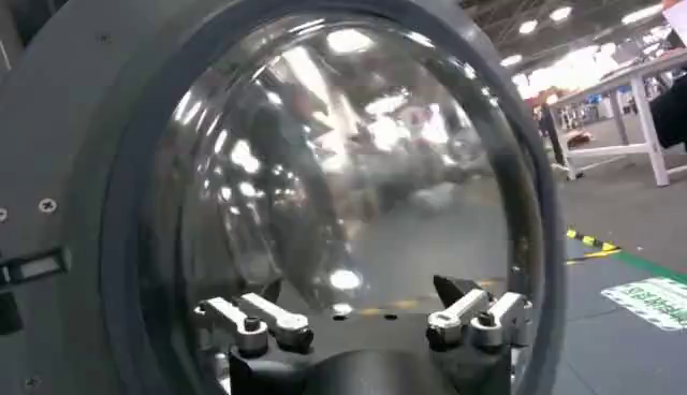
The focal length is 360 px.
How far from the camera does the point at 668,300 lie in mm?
1121

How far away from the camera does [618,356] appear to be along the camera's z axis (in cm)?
92.0

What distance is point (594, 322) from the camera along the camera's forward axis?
111.5cm

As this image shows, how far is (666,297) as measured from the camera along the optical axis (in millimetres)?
1132

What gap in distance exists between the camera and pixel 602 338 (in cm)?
101.9

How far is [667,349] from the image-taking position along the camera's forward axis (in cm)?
89.4

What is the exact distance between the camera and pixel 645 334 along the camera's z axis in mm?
981
